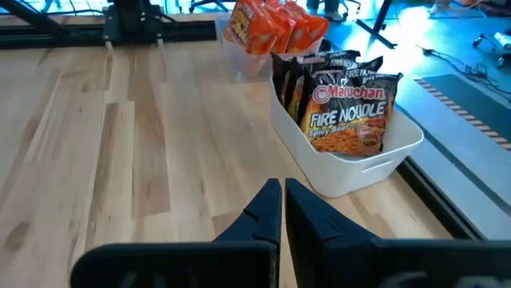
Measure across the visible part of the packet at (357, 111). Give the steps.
Actual size ≈ 12.3 cm
Opposite edges: (300, 104), (389, 116)
Size in the image = √((389 − 300)² + (116 − 104)²) = 90 px
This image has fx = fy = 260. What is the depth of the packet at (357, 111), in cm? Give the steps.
Distance = focal length × actual size / size in the image = 260 × 12.3 / 90 = 35.5 cm
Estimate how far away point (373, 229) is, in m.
0.311
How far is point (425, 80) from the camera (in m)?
2.390
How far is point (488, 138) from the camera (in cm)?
184.0
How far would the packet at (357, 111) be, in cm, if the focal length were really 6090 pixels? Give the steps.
Distance = focal length × actual size / size in the image = 6090 × 12.3 / 90 = 832.3 cm
